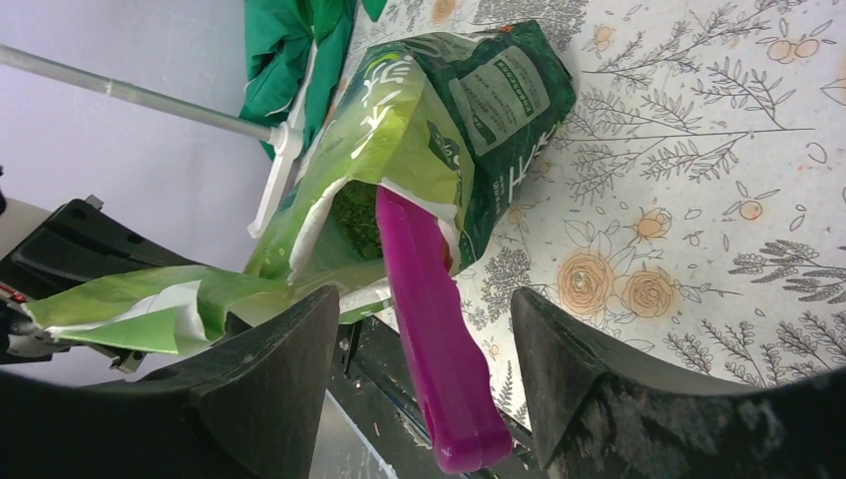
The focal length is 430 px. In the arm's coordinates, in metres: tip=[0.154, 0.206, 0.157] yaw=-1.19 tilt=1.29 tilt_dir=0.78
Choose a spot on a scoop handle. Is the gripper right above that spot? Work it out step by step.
Scoop handle: pixel (439, 379)
Spot straight below the gripper: (431, 297)
Offset right in the picture ~ 0.013 m
Offset up in the picture ~ -0.027 m
Picture right, in the arm's axes = (cos(yaw), sin(yaw)) = (cos(-1.19), sin(-1.19)) = (0.372, -0.928)
Picture up, in the arm's axes = (-sin(yaw), cos(yaw)) = (0.928, 0.372)
Move = offset right * picture right + offset up * picture up = 0.013 * (0.372, -0.928) + (-0.027) * (0.928, 0.372) = (-0.020, -0.022) m
New position = tip + move = (0.154, 0.206) + (-0.020, -0.022) = (0.134, 0.184) m
Length of the move = sqrt((-0.020)**2 + (-0.022)**2) = 0.030 m
Lined up (within 0.02 m)? 0.030 >= 0.02, so no
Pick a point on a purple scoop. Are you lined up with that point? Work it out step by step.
Purple scoop: pixel (415, 249)
Spot straight below the gripper: (431, 297)
Offset right in the picture ~ -0.012 m
Offset up in the picture ~ 0.019 m
Picture right, in the arm's axes = (cos(yaw), sin(yaw)) = (cos(-1.19), sin(-1.19)) = (0.372, -0.928)
Picture up, in the arm's axes = (-sin(yaw), cos(yaw)) = (0.928, 0.372)
Move = offset right * picture right + offset up * picture up = -0.012 * (0.372, -0.928) + 0.019 * (0.928, 0.372) = (0.013, 0.018) m
New position = tip + move = (0.154, 0.206) + (0.013, 0.018) = (0.167, 0.224) m
Length of the move = sqrt(0.013**2 + 0.018**2) = 0.022 m
Lined up (within 0.02 m)? 0.022 >= 0.02, so no
